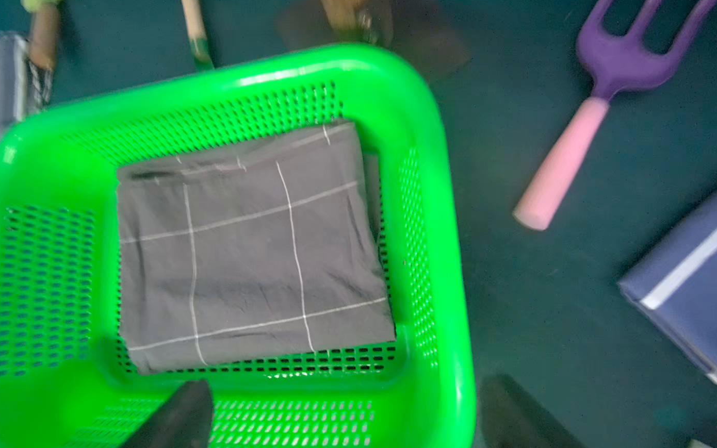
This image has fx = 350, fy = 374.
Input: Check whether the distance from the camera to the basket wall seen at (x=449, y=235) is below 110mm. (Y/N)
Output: N
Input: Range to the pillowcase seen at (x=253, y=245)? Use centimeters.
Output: 29.5
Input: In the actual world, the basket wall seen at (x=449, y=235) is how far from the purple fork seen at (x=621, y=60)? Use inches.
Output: 7.9
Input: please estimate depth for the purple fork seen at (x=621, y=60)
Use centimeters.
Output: 27.1
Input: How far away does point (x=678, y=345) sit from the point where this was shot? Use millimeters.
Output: 256
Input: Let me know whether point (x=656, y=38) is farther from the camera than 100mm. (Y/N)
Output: Y
